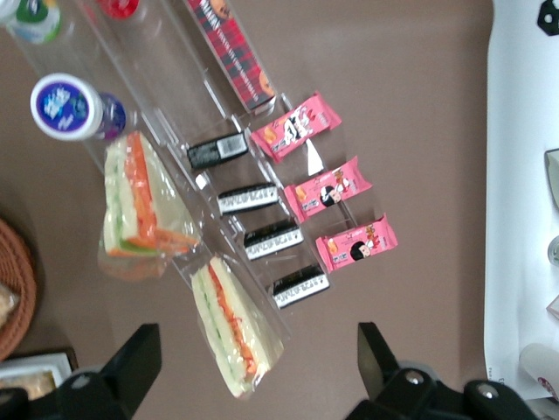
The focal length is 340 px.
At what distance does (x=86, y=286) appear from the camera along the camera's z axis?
548mm

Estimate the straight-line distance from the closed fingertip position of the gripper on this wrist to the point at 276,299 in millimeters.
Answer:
281

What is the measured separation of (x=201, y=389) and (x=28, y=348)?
295 millimetres

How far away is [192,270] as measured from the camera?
1.341ft

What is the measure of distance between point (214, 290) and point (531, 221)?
0.579m

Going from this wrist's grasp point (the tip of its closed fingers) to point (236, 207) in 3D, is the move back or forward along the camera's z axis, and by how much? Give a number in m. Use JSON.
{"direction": "forward", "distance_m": 0.253}

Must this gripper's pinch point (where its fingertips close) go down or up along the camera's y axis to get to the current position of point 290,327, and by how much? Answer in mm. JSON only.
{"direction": "down", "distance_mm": 152}

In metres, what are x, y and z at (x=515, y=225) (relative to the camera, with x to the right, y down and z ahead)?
(0.421, 0.027, 0.603)

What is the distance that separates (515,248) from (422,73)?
36.2 centimetres

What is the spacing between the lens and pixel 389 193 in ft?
1.875

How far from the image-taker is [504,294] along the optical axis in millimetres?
624

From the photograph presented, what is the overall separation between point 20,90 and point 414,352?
0.783 m

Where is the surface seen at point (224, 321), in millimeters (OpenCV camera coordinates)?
(-63, 119, 360)

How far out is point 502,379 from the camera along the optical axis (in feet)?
2.130

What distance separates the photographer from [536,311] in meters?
0.637

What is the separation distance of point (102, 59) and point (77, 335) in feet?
1.449

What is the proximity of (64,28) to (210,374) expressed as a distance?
552mm

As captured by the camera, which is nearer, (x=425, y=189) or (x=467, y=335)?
(x=425, y=189)

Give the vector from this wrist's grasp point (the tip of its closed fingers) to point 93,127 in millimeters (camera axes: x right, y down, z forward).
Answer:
(-163, -129, 149)

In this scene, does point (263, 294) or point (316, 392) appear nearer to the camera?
point (263, 294)

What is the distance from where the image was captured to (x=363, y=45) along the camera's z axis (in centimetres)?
53.1

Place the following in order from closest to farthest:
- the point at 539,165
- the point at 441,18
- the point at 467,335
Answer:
the point at 441,18 → the point at 539,165 → the point at 467,335

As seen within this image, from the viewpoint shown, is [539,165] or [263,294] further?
[539,165]

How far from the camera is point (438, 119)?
22.03 inches

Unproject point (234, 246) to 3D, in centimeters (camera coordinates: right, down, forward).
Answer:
(-6.4, 4.7, 44.5)

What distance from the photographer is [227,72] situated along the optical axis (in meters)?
0.412

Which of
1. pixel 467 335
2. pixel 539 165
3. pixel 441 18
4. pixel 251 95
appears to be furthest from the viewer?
pixel 467 335
